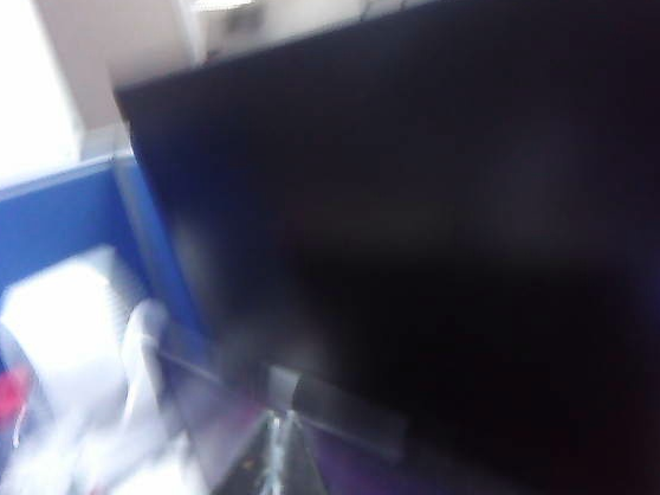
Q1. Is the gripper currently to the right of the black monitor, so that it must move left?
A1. Nope.

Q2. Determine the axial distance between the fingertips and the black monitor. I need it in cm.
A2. 23.1 centimeters.

